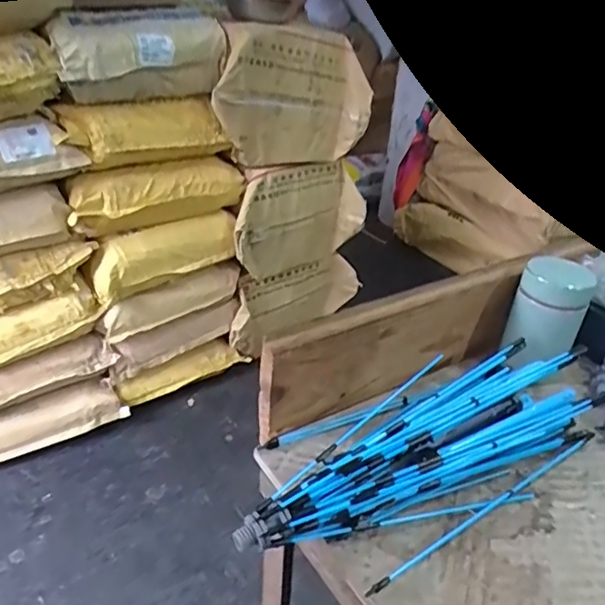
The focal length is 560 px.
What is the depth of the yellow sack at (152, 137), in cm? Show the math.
Opposite edges: (67, 137), (222, 129)
Physical size ≈ 36.1 cm
Apparent size = √((222 − 67)² + (137 − 129)²) = 155 px
Depth = focal length × physical size / apparent size = 560 × 36.1 / 155 = 130.4 cm
